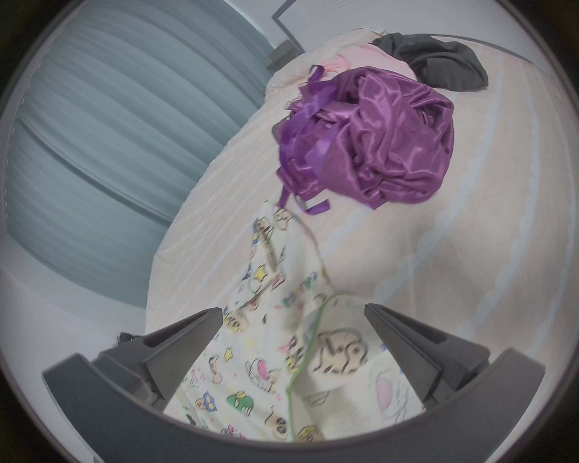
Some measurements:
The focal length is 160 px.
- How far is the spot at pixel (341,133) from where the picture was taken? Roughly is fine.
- It's 0.14 meters away.
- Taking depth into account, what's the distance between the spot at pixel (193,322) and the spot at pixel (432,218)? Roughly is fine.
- Straight line: 0.20 meters.
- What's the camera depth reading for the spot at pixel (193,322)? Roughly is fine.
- Estimated at 0.06 meters.
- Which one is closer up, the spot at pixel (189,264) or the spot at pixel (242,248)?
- It's the spot at pixel (242,248).
